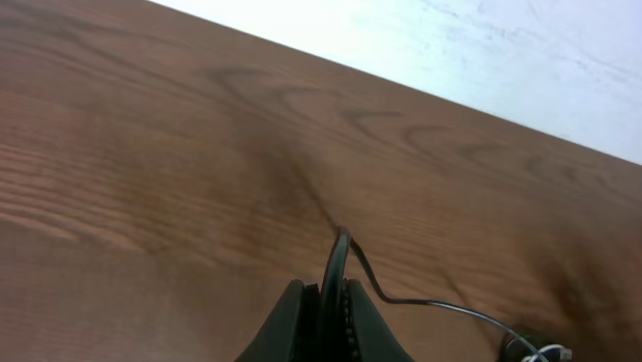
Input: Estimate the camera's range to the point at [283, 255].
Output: Looks like 37.6 cm.
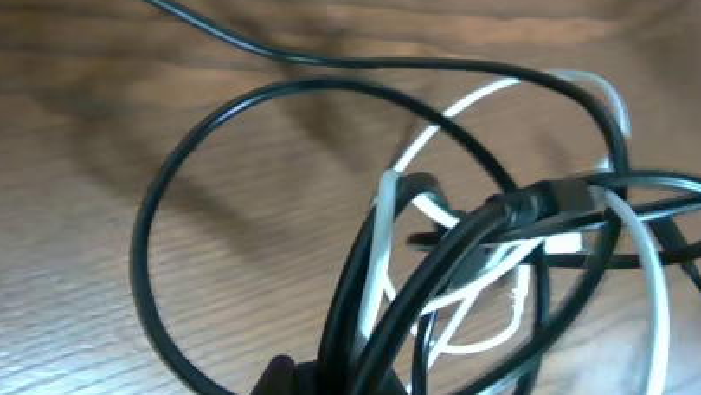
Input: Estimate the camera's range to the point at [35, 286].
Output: Looks like 17.9 cm.
